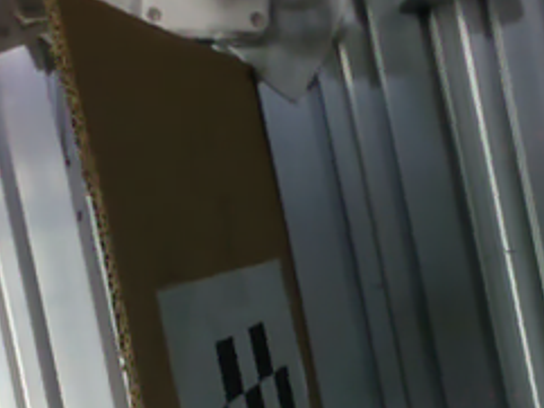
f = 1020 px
What's the distance to the spot at (457, 188) from the camera position? I need it in metres.
Close to 0.661 meters.
Could you figure out which of the spot at (253, 66) and the spot at (215, 228) is farther away?
It would be the spot at (253, 66).
Is it the spot at (107, 188) or the spot at (134, 66) that's closer to the camera?
I'd say the spot at (107, 188).
I'd like to know the distance between the spot at (107, 188) and the spot at (249, 86). I need it in metres.
~0.267 meters
Say which is nearer to the lens: the spot at (249, 86) or the spot at (107, 57).
The spot at (107, 57) sits closer.
I want to know how far the spot at (457, 188) is from the spot at (134, 66). I need it in metres.
It comes to 0.282 meters.
Please estimate how far the spot at (215, 228) lies from the spot at (107, 57). I need it in metres.
I get 0.121 meters.
